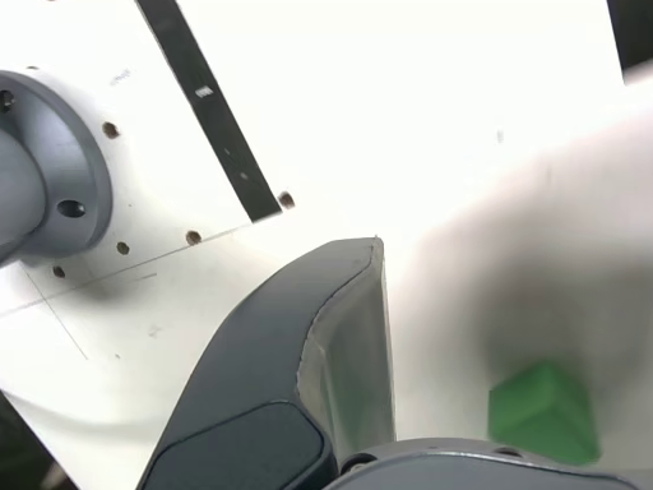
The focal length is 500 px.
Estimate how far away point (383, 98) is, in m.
0.226
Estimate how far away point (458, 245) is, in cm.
24.9
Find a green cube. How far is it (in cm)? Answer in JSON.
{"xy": [541, 415], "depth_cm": 24.0}
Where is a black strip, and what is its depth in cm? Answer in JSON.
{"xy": [158, 7], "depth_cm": 23.1}
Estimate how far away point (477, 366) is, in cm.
27.8
